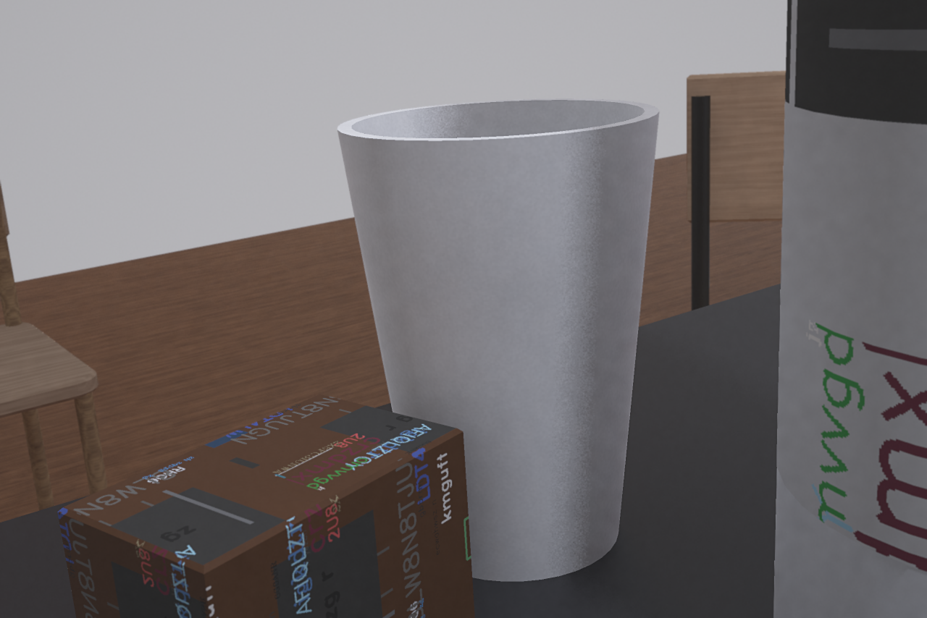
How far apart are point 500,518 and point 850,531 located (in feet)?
0.28

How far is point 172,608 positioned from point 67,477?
2.46 m

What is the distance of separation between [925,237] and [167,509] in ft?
0.41

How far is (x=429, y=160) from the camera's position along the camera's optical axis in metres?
0.21

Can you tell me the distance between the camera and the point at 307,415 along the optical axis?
221 mm

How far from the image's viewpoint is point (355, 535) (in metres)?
0.19

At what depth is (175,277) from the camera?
4183mm

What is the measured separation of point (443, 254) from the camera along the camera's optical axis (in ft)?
0.71

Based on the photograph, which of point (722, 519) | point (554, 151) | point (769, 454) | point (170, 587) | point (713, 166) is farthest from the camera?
point (713, 166)

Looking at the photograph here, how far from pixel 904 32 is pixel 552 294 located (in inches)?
3.52

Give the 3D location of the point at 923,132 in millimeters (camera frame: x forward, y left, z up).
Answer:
(147, -61, 23)

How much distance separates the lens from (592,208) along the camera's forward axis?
21.5 cm

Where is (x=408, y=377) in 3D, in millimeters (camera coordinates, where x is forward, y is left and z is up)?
(235, 12, -14)

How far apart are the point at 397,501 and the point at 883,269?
0.300 ft

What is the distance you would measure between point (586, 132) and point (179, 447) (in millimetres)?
2505

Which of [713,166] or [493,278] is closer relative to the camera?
[493,278]

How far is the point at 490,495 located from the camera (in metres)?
0.23

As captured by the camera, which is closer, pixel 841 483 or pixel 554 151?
pixel 841 483

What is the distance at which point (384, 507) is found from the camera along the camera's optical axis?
0.20 metres

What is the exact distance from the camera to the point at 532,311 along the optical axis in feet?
0.72

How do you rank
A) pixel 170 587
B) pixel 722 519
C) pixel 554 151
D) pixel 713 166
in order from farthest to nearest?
pixel 713 166, pixel 722 519, pixel 554 151, pixel 170 587

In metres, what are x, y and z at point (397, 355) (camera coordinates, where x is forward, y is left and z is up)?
(0.236, 0.014, -0.010)

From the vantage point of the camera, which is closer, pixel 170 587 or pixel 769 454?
pixel 170 587
